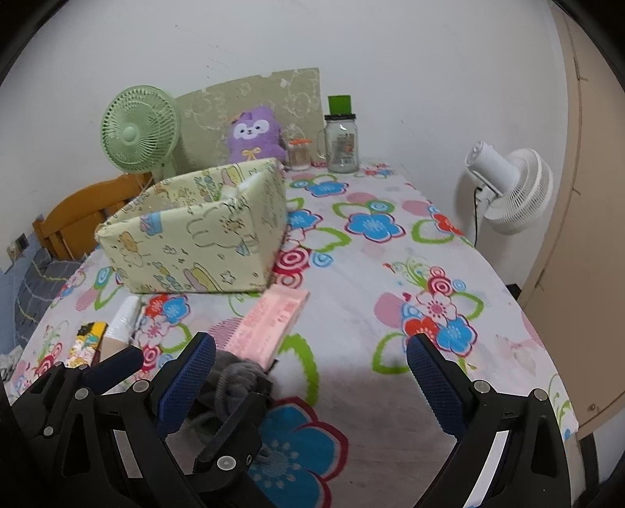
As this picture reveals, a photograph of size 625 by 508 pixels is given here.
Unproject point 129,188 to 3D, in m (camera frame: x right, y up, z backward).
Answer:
(-0.595, 0.261, -0.596)

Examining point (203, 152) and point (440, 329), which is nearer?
point (440, 329)

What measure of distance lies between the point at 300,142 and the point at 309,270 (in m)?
0.391

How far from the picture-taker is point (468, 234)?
2.582ft

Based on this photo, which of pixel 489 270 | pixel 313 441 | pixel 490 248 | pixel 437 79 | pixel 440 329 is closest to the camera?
pixel 313 441

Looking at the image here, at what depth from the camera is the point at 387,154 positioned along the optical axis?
62.1 cm

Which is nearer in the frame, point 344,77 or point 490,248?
point 344,77

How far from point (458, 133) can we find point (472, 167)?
0.536 feet

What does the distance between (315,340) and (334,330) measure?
1.8cm

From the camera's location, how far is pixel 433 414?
120 millimetres

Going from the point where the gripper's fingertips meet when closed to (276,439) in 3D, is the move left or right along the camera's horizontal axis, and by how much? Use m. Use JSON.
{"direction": "left", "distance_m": 0.023}

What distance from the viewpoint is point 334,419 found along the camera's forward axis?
13.0 cm

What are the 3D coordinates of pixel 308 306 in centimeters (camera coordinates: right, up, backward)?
(-0.2, -3.4, -21.2)

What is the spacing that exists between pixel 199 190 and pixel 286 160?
0.305m

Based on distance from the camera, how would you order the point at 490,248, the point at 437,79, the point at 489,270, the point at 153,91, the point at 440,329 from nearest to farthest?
the point at 440,329 → the point at 489,270 → the point at 153,91 → the point at 437,79 → the point at 490,248

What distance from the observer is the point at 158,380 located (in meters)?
0.068

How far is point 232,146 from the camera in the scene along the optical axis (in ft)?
1.686

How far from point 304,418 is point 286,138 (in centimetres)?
64.9

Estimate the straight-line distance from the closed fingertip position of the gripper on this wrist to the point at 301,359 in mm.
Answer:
52

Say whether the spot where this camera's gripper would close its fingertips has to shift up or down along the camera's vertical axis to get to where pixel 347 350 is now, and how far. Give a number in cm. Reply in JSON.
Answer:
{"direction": "down", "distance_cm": 2.5}

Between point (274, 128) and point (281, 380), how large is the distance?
0.553 meters

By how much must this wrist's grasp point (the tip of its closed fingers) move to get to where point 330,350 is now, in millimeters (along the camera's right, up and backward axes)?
(14, -26, -44)

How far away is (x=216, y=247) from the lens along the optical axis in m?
0.196

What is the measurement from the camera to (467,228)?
771 millimetres

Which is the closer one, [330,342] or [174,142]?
[330,342]

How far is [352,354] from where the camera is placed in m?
0.168

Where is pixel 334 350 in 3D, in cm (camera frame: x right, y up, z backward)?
(1.8, -6.2, -17.3)
